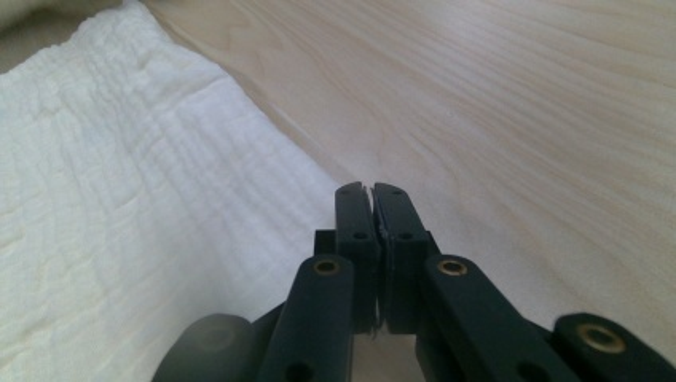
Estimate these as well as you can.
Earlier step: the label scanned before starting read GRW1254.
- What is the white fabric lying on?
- The white fabric is lying on a light wooden surface.
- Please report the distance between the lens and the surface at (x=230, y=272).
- About 12.6 cm.
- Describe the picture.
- A closed black gripper is held over a light wood-grain surface with a crinkled white cloth on the left.
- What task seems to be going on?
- Possibly handling or folding a cloth
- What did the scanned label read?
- GRW1254
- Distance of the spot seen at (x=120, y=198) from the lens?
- About 15.6 cm.
